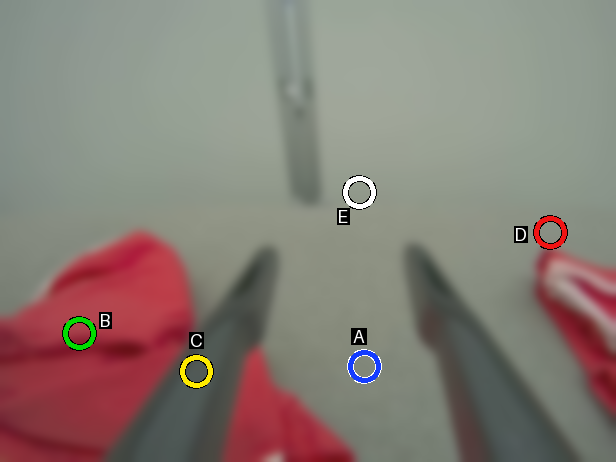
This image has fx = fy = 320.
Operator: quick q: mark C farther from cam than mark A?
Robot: No
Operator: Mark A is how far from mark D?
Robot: 29.0cm
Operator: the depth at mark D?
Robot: 34.7cm
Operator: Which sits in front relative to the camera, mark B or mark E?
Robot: Mark B
